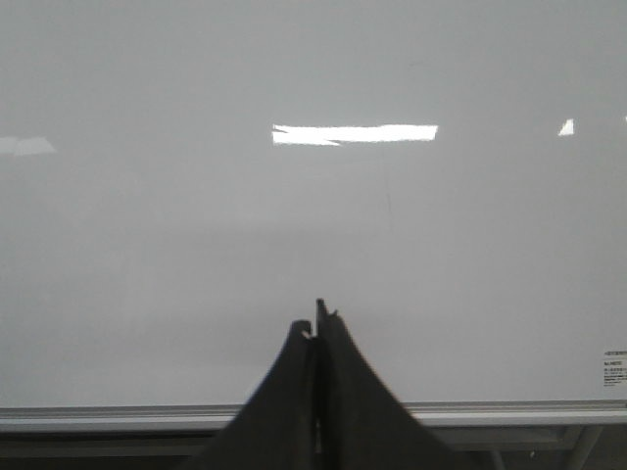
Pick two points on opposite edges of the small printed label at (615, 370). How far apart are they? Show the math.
Real span ≈ 2.6 cm
Endpoints: (615, 351), (615, 385)
Span in pixels = 385 − 351 = 34 px
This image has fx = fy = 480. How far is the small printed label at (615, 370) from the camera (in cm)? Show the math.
Depth = focal length × real span ÷ span in pixels = 480 × 2.6 ÷ 34 = 36.7 cm
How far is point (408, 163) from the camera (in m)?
0.341
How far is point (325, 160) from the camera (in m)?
0.341
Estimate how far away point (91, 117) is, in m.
0.343
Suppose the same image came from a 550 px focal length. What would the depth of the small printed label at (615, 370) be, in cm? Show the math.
Depth = focal length × real span ÷ span in pixels = 550 × 2.6 ÷ 34 = 42.1 cm
